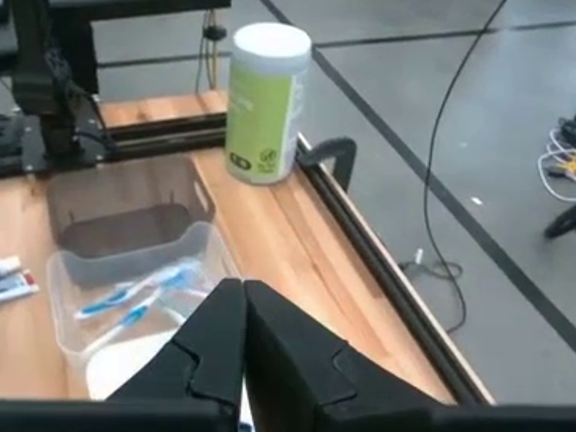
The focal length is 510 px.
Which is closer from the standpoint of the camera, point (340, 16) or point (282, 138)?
point (282, 138)

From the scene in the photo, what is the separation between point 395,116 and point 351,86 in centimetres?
28.4

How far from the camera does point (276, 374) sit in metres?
0.075

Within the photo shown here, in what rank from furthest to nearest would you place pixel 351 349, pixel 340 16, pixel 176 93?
1. pixel 340 16
2. pixel 176 93
3. pixel 351 349

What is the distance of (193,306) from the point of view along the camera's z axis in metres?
0.508

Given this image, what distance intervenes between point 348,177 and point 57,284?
0.433 m

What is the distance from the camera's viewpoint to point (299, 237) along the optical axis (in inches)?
25.37

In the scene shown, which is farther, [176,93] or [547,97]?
[547,97]

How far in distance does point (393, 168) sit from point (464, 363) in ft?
5.034

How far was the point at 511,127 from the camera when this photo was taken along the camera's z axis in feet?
7.542

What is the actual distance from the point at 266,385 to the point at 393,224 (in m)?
1.748

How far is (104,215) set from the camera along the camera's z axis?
0.644 metres

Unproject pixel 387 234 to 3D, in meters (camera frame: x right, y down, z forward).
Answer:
(0.321, 0.059, 1.752)

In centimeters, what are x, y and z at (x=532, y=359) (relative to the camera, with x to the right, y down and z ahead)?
(65.3, 38.7, 149.0)

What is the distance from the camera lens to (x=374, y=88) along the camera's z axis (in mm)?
2447

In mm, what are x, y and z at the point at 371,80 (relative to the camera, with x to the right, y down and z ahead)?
(389, -647, 2494)

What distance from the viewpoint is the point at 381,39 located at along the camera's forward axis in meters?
2.831

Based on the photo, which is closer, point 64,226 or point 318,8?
point 64,226

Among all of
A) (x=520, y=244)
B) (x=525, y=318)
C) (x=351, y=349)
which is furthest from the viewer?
(x=520, y=244)

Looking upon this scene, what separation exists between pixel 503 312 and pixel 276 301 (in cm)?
164.1

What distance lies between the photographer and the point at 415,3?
125.93 inches

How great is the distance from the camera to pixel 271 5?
9.950ft

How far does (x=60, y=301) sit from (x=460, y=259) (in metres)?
1.448
